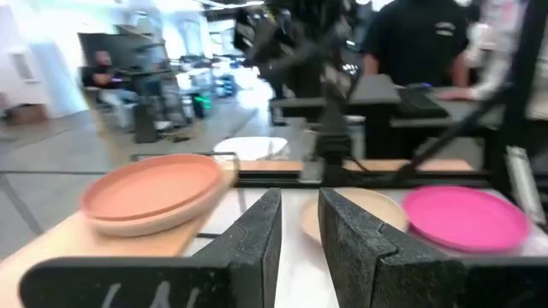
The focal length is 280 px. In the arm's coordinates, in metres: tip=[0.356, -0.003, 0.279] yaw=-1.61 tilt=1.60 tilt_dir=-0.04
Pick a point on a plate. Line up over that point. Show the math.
Plate: pixel (153, 192)
Spot straight below the gripper: below the picture
Error right in the picture ≈ -0.204 m
Error up in the picture ≈ 0.271 m
Picture right, in the arm's axes = (cos(yaw), sin(yaw)) = (cos(-1.61), sin(-1.61)) = (-0.039, -0.999)
Picture up, in the arm's axes = (-sin(yaw), cos(yaw)) = (0.999, -0.039)
Move = error right × picture right + error up × picture up = -0.204 × (-0.039, -0.999) + 0.271 × (0.999, -0.039) = (0.279, 0.193) m
Target = tip + move = (0.356, -0.003) + (0.279, 0.193) = (0.635, 0.190) m
Distance to move = √(0.279² + 0.193²) = 0.339 m
Lined up to begin with (within 0.02 m)? 0.339 ≥ 0.02, so no
